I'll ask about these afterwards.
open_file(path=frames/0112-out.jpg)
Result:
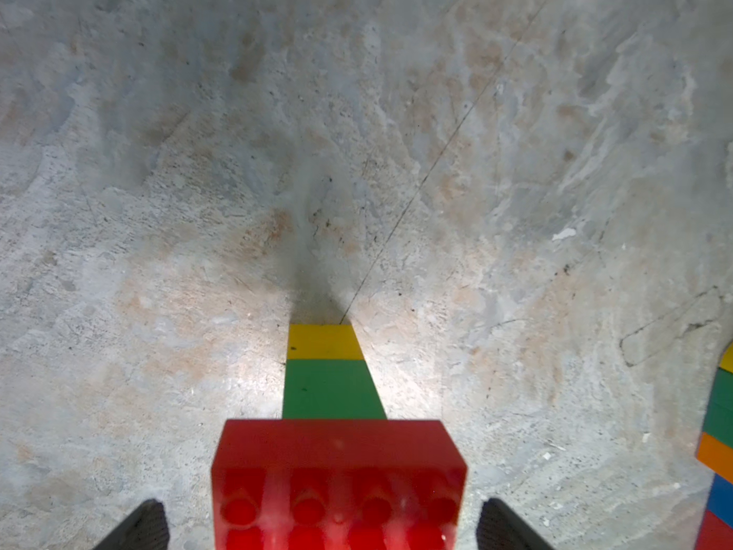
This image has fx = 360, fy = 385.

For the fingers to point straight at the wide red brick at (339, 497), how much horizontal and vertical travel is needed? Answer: Right: 0.004m and up: 0.010m.
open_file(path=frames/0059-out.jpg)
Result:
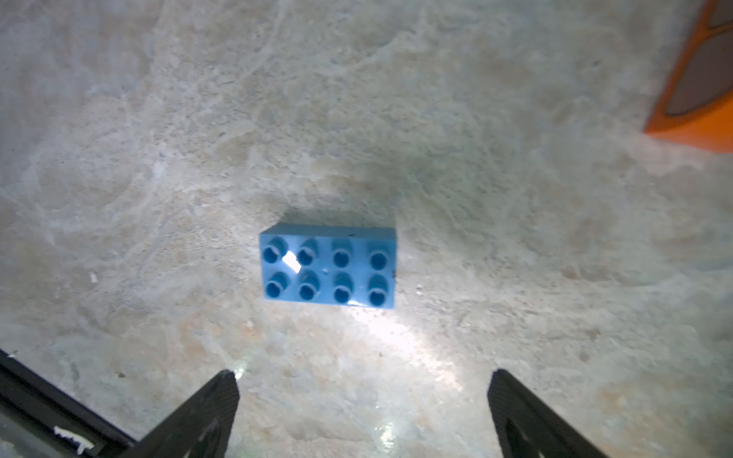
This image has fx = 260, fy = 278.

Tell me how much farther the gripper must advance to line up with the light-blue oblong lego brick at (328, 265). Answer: Roughly 0.037m.
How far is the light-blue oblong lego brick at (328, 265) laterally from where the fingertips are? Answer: Left: 0.015m.
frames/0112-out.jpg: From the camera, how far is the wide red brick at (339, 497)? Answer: Roughly 0.087m.
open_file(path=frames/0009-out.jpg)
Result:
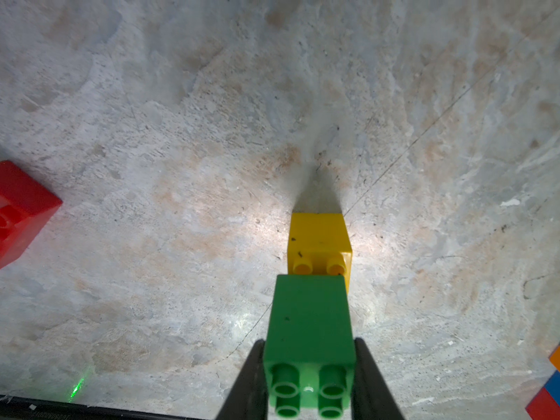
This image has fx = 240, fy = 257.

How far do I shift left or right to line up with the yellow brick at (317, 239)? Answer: Right: 0.004m.
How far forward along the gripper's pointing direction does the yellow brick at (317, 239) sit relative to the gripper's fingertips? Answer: Roughly 0.046m.
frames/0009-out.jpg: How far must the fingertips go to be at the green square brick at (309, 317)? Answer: Roughly 0.013m.
